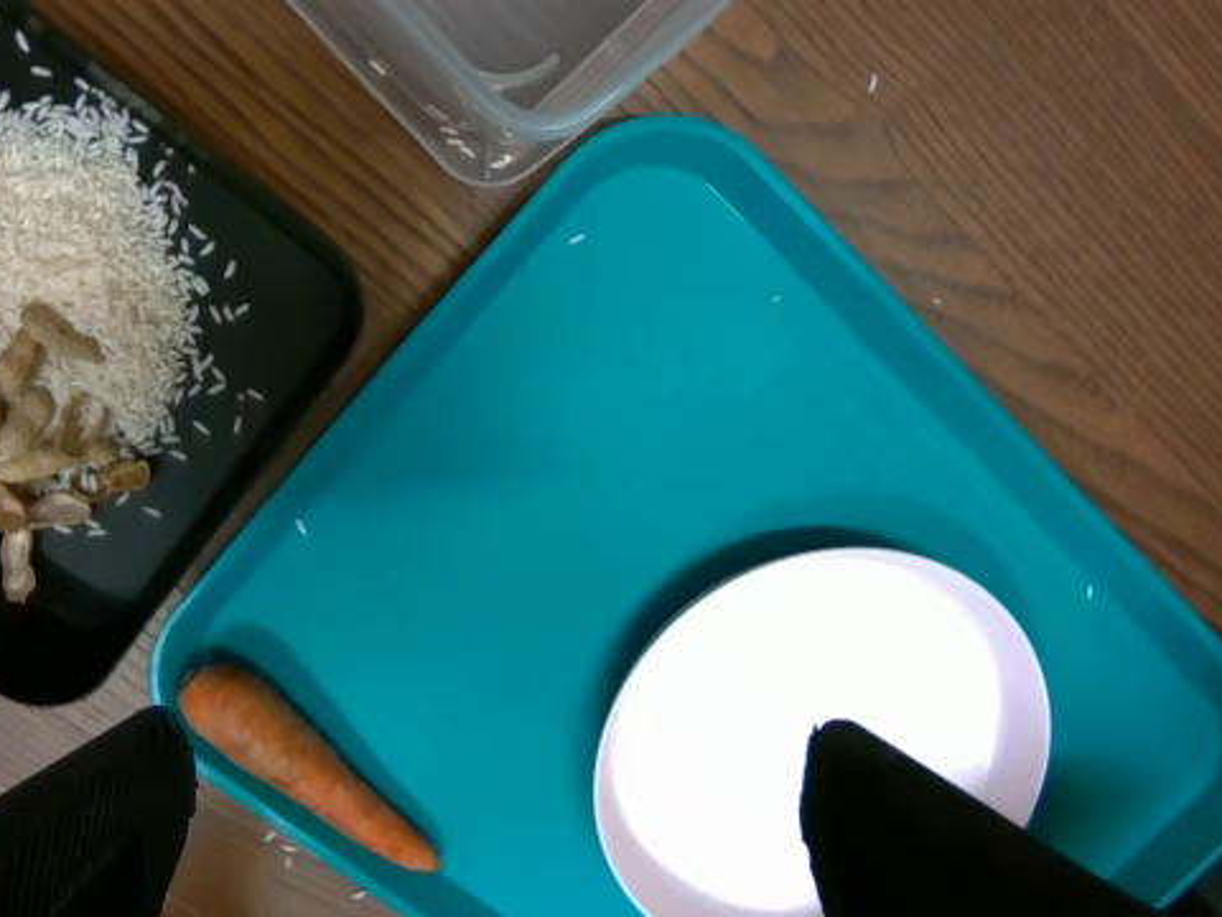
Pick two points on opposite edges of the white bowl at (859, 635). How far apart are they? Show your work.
Physical size ≈ 18.4 cm
Edge pixels: (600, 822), (1024, 636)
Size in the image = √((1024 − 600)² + (822 − 636)²) = 463 px
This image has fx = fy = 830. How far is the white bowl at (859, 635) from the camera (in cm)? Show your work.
Distance from the camera = focal length × physical size ÷ size in the image = 830 × 18.4 ÷ 463 = 33.0 cm
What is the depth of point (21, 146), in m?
0.270
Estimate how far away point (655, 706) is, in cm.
32.8
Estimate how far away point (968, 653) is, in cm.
33.6
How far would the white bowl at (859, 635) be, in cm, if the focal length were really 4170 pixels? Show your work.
Distance from the camera = focal length × physical size ÷ size in the image = 4170 × 18.4 ÷ 463 = 165.7 cm
